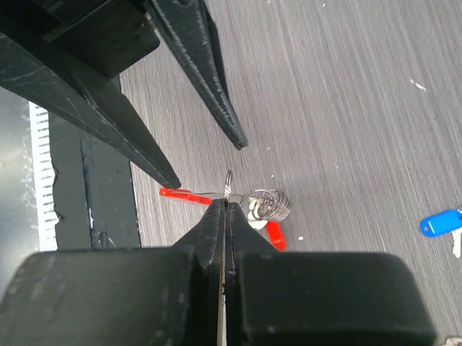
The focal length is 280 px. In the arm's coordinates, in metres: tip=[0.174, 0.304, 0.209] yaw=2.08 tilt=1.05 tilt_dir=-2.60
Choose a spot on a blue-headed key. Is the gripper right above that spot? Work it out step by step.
Blue-headed key: pixel (446, 221)
Spot straight below the gripper: (238, 215)
Offset right in the image ≈ 0.238 m
Offset up in the image ≈ -0.007 m
Image right, in the arm's axes = (cos(yaw), sin(yaw)) = (cos(2.08), sin(2.08)) = (-0.487, 0.873)
Image up, in the arm's axes = (-sin(yaw), cos(yaw)) = (-0.873, -0.487)
Move = offset right * image right + offset up * image up = 0.238 * (-0.487, 0.873) + (-0.007) * (-0.873, -0.487) = (-0.110, 0.211) m
New position = tip + move = (0.174, 0.304) + (-0.110, 0.211) = (0.064, 0.515) m
Length of the move = sqrt((-0.110)^2 + 0.211^2) = 0.238 m
Lined up (within 0.02 m)? 0.238 >= 0.02, so no
